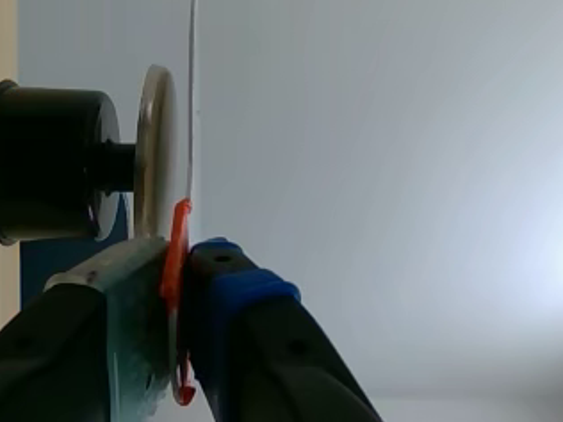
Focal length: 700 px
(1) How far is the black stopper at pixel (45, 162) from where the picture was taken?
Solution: Roughly 15 cm.
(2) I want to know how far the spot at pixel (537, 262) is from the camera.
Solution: Roughly 198 cm.
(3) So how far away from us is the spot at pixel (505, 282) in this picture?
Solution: Roughly 207 cm.
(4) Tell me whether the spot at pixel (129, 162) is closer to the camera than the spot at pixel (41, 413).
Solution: No.
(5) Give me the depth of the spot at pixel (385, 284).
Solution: Roughly 205 cm.
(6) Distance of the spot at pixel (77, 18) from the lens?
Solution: Roughly 122 cm.
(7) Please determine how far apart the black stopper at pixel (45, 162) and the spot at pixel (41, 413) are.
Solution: Roughly 8 cm.
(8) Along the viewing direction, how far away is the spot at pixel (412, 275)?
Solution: Roughly 202 cm.
